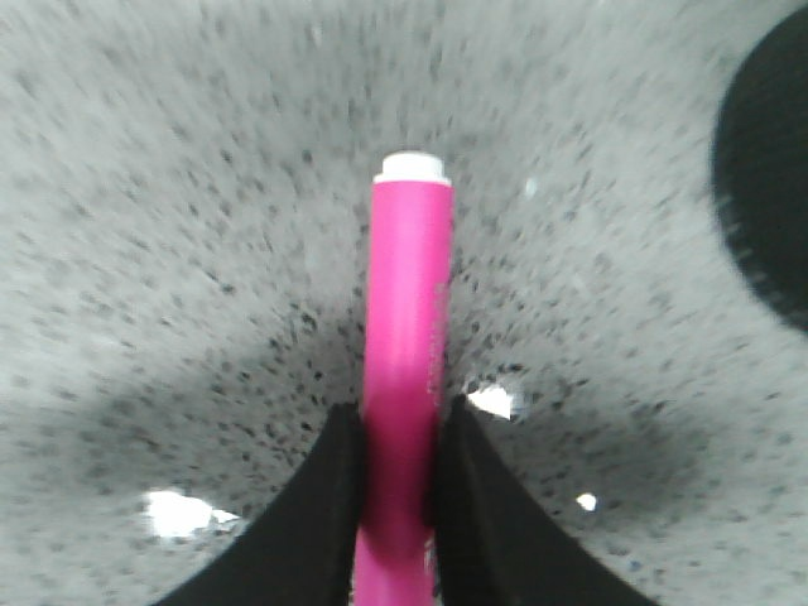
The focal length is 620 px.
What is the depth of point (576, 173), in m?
0.14
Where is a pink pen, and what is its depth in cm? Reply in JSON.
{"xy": [410, 213], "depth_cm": 10.4}
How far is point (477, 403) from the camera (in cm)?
13.7
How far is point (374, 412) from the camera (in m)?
0.11
